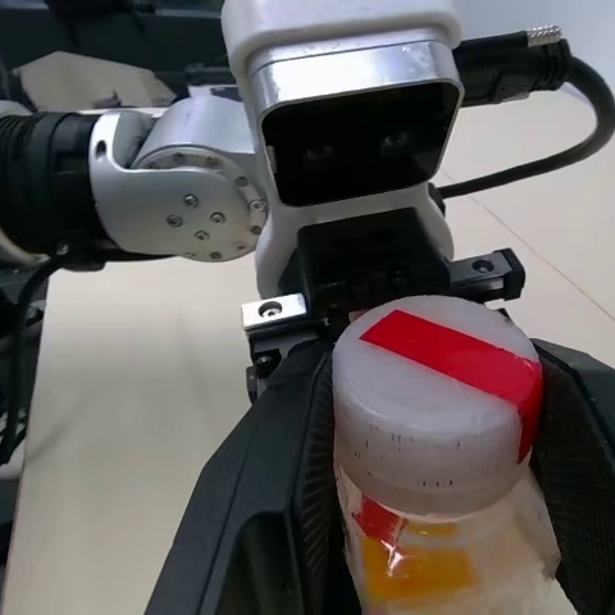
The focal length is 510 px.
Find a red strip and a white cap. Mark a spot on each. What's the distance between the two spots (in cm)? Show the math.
Red strip: pixel (510, 377), depth ≈ 8.2 cm
White cap: pixel (426, 441), depth ≈ 7.6 cm
Difference in the image plane ≈ 1.7 cm
Depth difference = 8.2 − 7.6 = 0.6 cm
Distance = √(difference in the image plane² + depth difference²) = √(1.7² + 0.6²) = 1.8 cm
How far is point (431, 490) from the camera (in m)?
0.080
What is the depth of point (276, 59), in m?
0.096
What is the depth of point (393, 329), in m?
0.094
